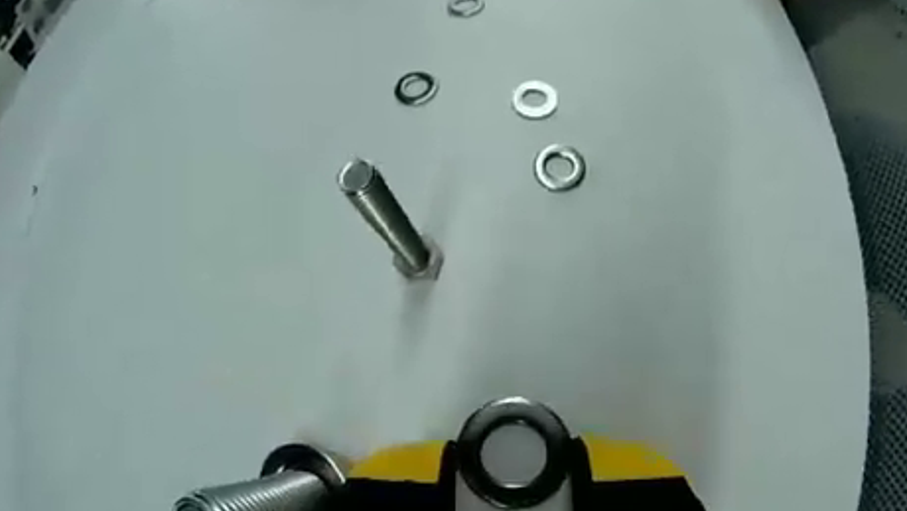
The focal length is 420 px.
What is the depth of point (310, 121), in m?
0.172
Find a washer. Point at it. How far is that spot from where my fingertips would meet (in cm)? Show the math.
Where the fingertips would meet: pixel (498, 418), depth: about 12.4 cm
Washer: pixel (558, 182), depth: about 15.6 cm
Ahead = object depth - fingertip depth = 15.6 - 12.4 = 3.2 cm
Right of the fingertips: about 2.2 cm
Down from the fingertips: about -7.9 cm
Distance = sqrt(ahead^2 + right^2 + down^2) = sqrt(3.2^2 + 2.2^2 + (-7.9)^2) = 8.8 cm
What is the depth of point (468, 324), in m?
0.140
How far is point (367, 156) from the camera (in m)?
0.164
